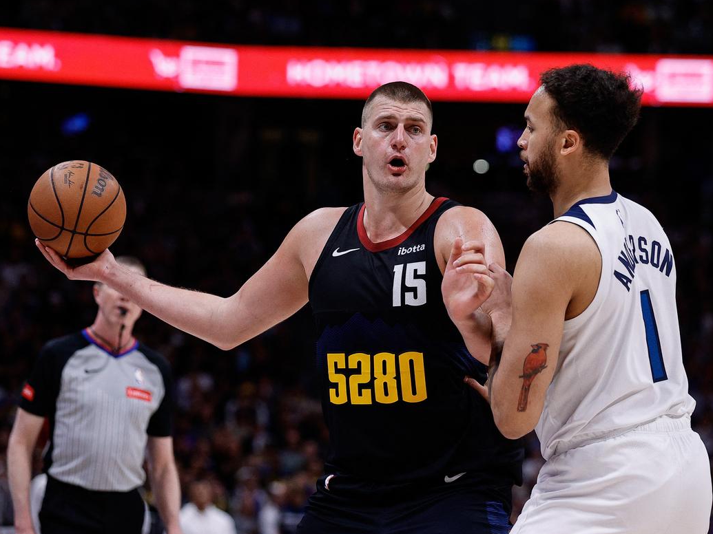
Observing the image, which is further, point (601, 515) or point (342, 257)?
point (342, 257)

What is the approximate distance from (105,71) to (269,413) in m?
7.10

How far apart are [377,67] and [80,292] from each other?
656 cm

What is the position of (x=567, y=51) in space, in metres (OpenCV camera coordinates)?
(4.04, -4.12, 18.48)

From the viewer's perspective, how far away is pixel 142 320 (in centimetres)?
1520

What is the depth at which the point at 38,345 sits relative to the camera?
1394 centimetres

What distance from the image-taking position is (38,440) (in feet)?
18.8

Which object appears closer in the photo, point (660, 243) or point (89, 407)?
point (660, 243)

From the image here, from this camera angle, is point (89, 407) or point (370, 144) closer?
point (370, 144)

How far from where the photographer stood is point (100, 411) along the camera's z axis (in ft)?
18.3

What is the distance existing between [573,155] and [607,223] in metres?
0.28

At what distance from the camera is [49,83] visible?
20.0 meters

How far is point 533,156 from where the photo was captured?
3.16 metres

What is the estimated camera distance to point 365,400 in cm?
367

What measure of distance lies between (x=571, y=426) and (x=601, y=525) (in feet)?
0.99

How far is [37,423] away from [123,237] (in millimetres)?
12008

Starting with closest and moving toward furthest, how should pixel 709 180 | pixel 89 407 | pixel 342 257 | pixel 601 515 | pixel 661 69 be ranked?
pixel 601 515 < pixel 342 257 < pixel 89 407 < pixel 661 69 < pixel 709 180

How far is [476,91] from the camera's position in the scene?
17609 mm

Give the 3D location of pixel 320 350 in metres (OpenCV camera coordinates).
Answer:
(-0.14, 0.34, 3.89)

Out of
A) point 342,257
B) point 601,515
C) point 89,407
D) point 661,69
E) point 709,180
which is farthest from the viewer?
point 709,180

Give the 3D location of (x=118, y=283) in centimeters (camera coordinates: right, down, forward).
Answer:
(-102, 7, 418)

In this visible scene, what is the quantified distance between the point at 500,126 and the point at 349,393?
19839 millimetres

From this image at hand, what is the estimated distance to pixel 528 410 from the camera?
2.85m
